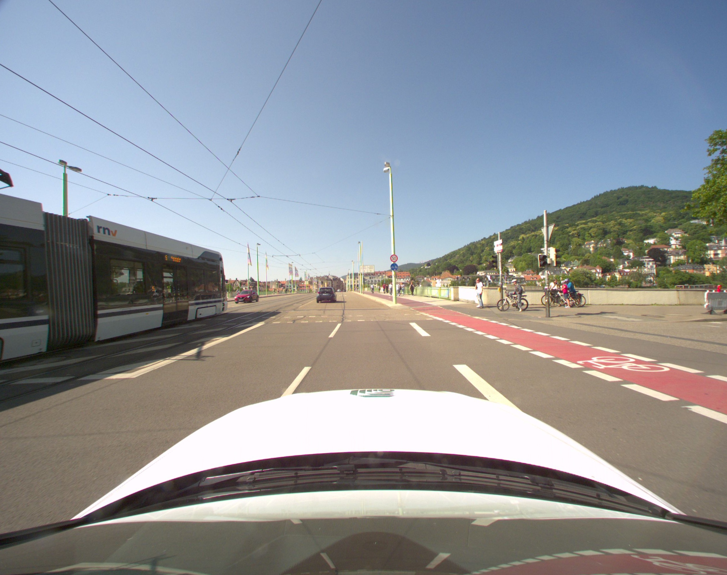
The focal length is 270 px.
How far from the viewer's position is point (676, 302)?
1838 centimetres

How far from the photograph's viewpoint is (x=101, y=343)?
7.86 metres

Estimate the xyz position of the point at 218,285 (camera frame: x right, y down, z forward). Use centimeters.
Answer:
(-855, 0, 1552)

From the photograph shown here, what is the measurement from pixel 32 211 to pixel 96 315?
9.38 ft

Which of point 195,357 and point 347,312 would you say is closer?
point 195,357

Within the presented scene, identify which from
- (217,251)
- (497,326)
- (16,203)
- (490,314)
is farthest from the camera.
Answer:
(217,251)

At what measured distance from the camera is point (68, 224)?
277 inches

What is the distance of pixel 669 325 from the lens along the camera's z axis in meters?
9.88

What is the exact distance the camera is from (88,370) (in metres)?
5.25

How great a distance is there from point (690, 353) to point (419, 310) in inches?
434

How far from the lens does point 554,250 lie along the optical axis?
12193 millimetres

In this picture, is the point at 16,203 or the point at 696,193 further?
the point at 696,193

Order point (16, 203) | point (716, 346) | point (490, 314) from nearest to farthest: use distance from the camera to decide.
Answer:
point (16, 203), point (716, 346), point (490, 314)

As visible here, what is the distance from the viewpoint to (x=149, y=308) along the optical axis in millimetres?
9488

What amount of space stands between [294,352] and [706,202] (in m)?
37.8

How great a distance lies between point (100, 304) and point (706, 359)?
14.6 m

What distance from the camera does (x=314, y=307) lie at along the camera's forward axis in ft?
62.8

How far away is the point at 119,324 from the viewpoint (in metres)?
8.19

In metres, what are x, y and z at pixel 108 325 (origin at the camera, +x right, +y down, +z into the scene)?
(-7.56, 1.14, 7.90)

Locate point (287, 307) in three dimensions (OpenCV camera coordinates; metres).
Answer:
(-5.72, 1.49, 19.24)

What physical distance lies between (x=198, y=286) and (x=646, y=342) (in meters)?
16.8

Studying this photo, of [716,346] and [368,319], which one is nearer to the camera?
[716,346]

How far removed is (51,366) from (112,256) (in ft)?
12.1
